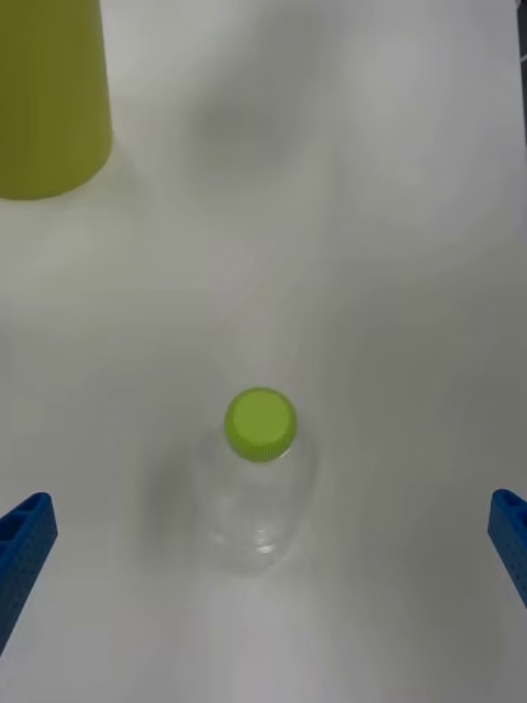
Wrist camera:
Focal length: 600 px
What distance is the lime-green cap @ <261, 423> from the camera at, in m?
about 0.252 metres
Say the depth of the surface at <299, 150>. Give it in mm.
about 629 millimetres
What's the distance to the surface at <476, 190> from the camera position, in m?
about 0.613 metres
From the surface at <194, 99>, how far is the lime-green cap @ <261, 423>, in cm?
about 52.3 centimetres
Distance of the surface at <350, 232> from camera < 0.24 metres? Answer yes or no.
no
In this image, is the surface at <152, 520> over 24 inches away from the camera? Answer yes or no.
no
